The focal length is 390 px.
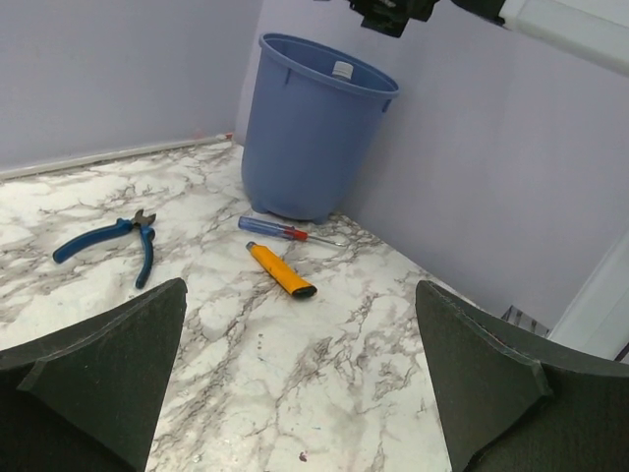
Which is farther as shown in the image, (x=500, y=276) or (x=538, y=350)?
(x=500, y=276)

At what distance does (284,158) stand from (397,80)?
268 mm

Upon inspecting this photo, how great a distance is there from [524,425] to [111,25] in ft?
2.409

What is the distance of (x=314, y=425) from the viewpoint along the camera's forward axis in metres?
0.424

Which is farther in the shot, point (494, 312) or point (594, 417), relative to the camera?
point (494, 312)

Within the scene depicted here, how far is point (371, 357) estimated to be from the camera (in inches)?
20.84

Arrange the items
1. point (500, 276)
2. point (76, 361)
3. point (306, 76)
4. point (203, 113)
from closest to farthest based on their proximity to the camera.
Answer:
point (76, 361) → point (306, 76) → point (500, 276) → point (203, 113)

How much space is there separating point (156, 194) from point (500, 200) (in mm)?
599

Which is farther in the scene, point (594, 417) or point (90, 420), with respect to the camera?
point (90, 420)

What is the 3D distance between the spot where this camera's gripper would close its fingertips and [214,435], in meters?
0.306

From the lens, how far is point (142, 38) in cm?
64.6

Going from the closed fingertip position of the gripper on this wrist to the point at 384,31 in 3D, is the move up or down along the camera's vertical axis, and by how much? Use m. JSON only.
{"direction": "up", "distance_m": 0.296}

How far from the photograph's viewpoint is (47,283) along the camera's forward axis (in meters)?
0.451

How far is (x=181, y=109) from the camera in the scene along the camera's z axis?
2.609 ft

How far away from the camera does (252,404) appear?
1.374 ft

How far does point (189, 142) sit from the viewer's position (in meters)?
0.840

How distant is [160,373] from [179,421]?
0.990 ft

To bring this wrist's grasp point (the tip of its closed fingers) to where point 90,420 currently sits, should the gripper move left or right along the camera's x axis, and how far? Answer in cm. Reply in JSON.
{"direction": "left", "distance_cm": 4.5}

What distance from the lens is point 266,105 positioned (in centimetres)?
60.5

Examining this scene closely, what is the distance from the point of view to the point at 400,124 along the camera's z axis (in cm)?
72.8

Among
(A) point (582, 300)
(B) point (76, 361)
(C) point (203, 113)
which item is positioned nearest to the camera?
(B) point (76, 361)

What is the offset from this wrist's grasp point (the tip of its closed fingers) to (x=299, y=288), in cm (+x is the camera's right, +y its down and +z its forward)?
(-2.0, 5.0, 40.6)

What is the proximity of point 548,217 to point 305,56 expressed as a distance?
0.518 m

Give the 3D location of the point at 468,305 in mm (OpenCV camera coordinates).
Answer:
(45, 19, 116)

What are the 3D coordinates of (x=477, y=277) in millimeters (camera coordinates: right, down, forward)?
(311, 72, 749)

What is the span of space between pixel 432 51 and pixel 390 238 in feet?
1.185

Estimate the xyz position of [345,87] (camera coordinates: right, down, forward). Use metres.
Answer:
(0.039, -0.218, 0.544)
